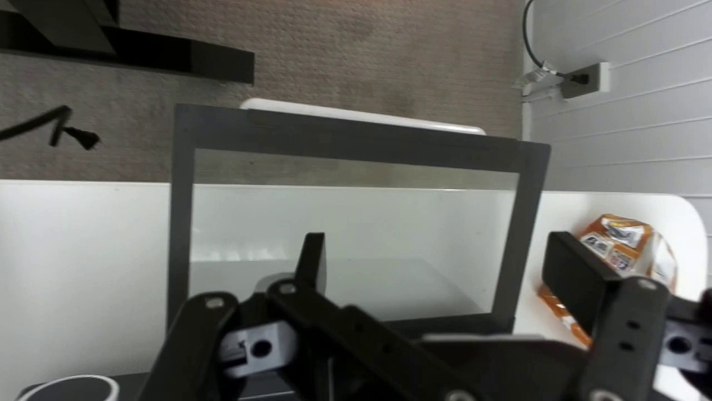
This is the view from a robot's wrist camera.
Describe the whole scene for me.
The camera looks down past a black gripper at a white table with rounded corners, next to a white panelled wall. A grey-framed see-through panel or container sits at the middle of the view, with a shiny packet to its right. Beyond the table there's a brownish carpet, a black leg or bar, and a cable plugged into a wall outlet.
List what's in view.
A grey-framed clear panel or container, a white table, an orange and white packet, black gripper parts, a wall outlet with a cable plugged in, a white panelled wall, carpet and some black items at the left.
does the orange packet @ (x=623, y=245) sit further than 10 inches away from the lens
yes
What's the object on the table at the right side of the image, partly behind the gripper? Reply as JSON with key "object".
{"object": "orange and white packet"}
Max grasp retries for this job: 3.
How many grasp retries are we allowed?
Up to 3 grasp retries are allowed.
